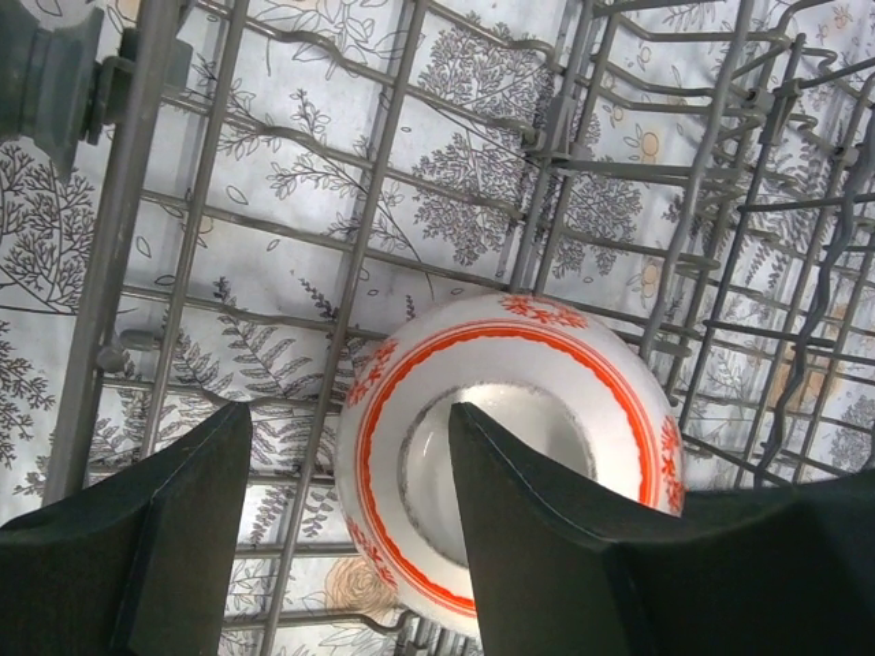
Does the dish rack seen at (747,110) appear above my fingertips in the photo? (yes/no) Yes.
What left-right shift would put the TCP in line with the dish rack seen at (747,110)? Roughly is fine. Right 19 cm.
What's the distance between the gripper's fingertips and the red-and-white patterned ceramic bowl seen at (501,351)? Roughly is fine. 5 cm.
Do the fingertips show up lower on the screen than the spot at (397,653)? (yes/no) No.
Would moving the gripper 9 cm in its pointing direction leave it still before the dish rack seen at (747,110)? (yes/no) Yes.
